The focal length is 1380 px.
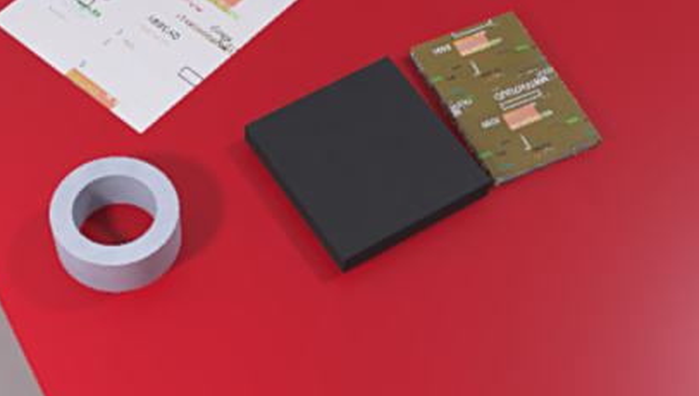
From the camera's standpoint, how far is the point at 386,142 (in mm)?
1324

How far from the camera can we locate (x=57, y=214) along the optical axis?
123.4cm

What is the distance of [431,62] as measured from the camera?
4.582 ft

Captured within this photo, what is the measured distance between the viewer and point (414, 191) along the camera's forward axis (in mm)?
1295

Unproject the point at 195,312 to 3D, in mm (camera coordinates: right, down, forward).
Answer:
(-139, 103, 1243)

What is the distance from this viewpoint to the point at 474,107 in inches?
53.91

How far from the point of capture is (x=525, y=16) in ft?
4.765

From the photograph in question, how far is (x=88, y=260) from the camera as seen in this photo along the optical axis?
1.211 m

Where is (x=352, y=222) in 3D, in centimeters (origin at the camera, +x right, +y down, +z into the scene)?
(0.2, 2.3, 127.3)

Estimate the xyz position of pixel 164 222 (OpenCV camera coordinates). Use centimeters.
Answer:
(-16.5, 2.2, 123.6)

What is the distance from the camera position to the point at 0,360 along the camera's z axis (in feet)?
6.784

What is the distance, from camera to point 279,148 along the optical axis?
1.313 meters
